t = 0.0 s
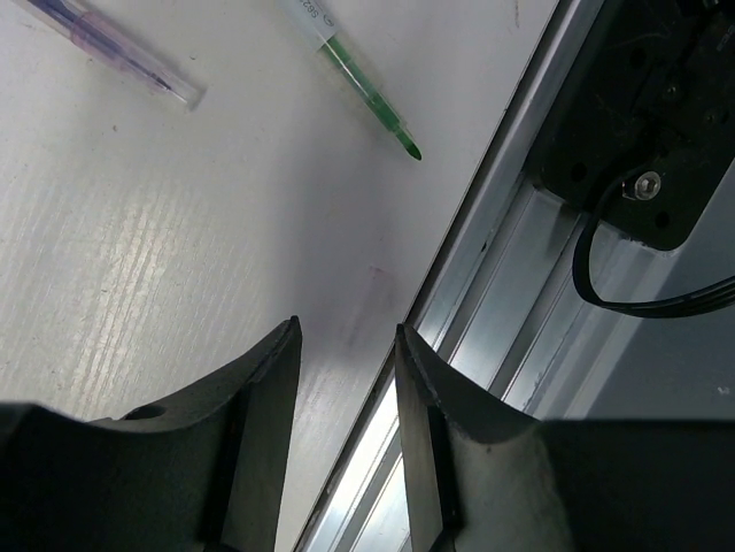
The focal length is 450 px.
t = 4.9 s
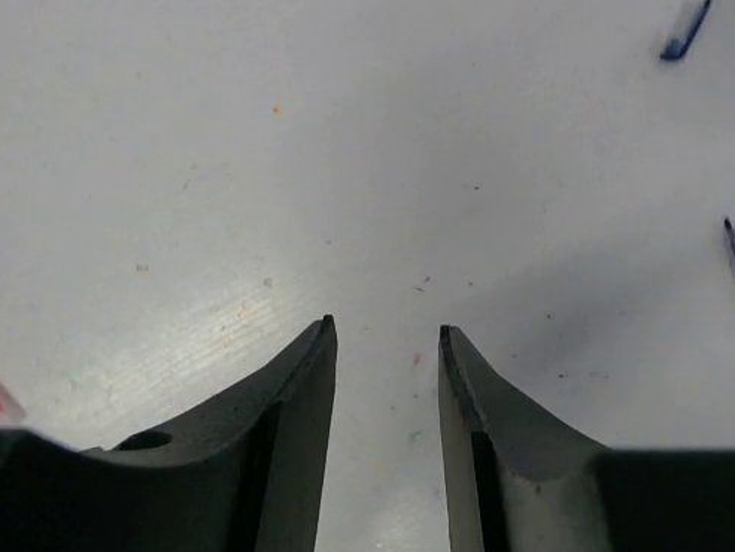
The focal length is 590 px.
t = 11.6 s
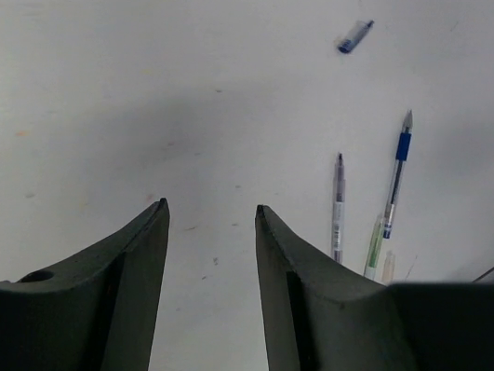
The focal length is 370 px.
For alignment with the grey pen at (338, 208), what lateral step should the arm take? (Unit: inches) 4.4 inches right.
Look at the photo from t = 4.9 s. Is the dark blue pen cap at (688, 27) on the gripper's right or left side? Right.
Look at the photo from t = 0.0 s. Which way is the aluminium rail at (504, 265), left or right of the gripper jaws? Right.
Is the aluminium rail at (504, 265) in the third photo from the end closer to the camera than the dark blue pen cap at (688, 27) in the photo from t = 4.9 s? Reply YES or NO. YES.
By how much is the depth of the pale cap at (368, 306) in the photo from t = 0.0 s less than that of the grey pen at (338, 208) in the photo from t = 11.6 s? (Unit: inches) 7.4 inches.
